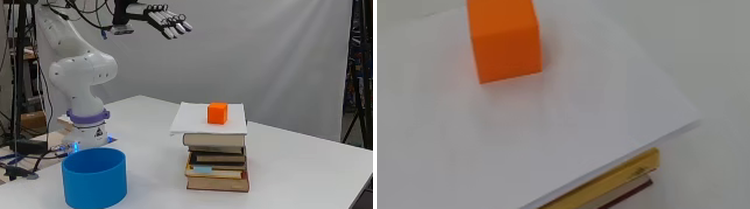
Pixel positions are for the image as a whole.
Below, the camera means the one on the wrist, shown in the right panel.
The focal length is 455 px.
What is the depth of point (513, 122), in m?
0.330
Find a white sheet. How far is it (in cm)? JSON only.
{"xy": [526, 125], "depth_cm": 32.7}
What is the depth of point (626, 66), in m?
0.365
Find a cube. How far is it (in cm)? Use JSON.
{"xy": [504, 33], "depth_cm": 33.4}
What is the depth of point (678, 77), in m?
0.597
